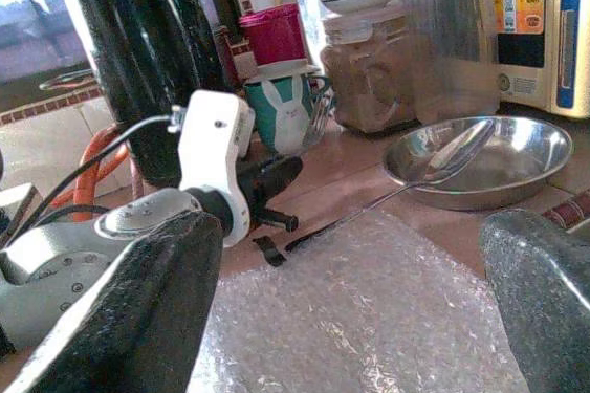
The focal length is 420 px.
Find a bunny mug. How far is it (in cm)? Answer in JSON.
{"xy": [281, 101], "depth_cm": 50.8}
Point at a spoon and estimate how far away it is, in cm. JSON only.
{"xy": [452, 159], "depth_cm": 33.4}
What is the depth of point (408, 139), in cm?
43.1
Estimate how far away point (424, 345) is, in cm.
22.3
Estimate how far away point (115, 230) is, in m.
0.262
